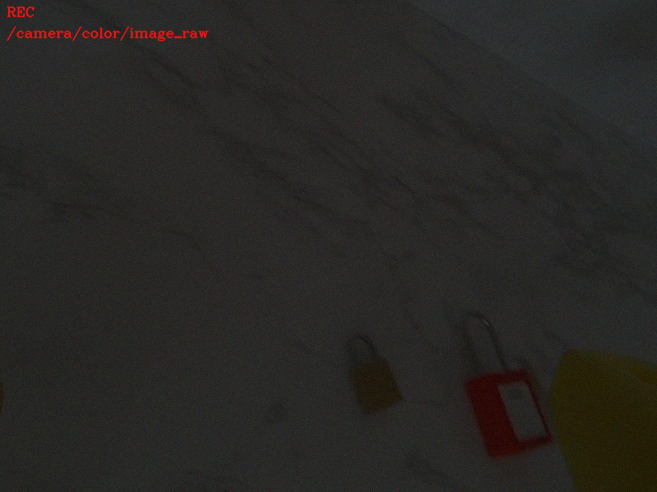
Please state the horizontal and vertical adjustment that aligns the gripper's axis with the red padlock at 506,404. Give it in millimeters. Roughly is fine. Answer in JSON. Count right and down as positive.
{"right_mm": 134, "down_mm": 183}
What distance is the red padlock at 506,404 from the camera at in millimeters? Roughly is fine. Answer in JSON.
{"answer_mm": 316}
